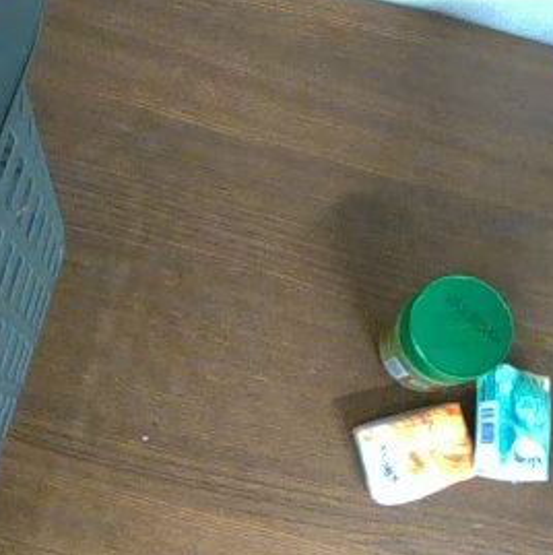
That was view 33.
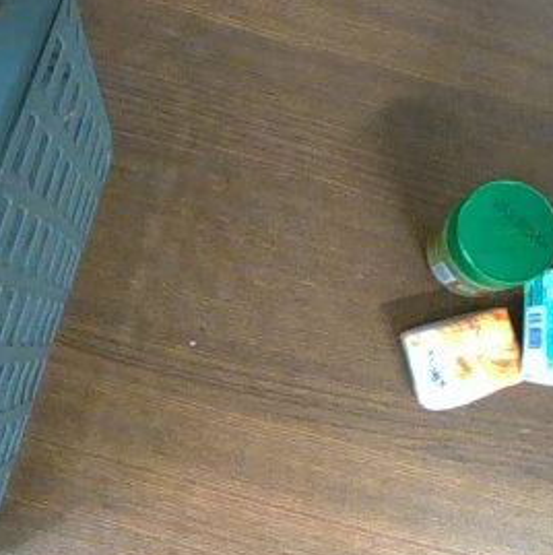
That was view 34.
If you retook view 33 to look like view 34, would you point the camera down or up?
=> down
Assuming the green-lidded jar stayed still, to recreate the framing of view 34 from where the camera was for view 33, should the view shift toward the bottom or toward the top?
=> toward the bottom
